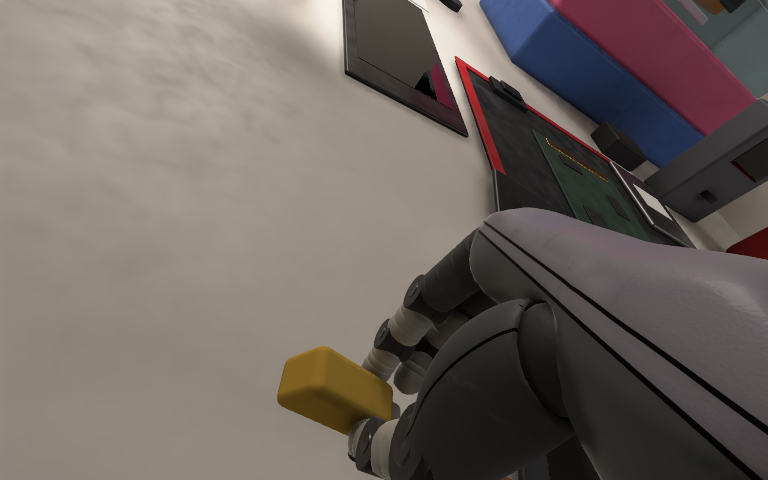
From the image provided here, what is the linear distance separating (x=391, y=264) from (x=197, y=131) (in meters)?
0.194

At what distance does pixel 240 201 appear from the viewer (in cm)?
29.0

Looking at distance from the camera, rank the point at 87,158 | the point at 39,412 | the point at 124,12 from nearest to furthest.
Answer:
the point at 39,412, the point at 87,158, the point at 124,12

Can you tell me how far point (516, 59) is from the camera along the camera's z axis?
1162 mm

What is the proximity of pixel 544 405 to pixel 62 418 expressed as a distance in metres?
0.200

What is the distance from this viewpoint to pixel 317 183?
13.79 inches

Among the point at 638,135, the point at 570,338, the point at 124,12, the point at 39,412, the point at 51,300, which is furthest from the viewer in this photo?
the point at 638,135

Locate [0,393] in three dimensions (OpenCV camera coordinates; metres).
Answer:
(-0.162, 0.065, 0.161)

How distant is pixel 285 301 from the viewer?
0.852 ft

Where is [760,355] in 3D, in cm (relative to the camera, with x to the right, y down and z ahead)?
(4.2, 1.3, 4.2)

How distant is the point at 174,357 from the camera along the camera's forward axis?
0.204m

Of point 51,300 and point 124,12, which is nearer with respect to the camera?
point 51,300

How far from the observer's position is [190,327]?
0.217 meters

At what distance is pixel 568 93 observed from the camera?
49.13 inches

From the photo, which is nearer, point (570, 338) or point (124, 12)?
point (570, 338)

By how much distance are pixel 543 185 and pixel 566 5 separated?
2.381 ft

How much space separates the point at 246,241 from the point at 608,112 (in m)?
1.414

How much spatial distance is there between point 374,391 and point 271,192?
20.7cm

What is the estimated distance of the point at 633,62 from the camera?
3.861ft

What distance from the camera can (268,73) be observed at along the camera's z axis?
415 mm

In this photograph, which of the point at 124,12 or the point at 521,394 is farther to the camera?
the point at 124,12

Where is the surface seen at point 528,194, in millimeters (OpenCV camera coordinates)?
(209, -66, 551)
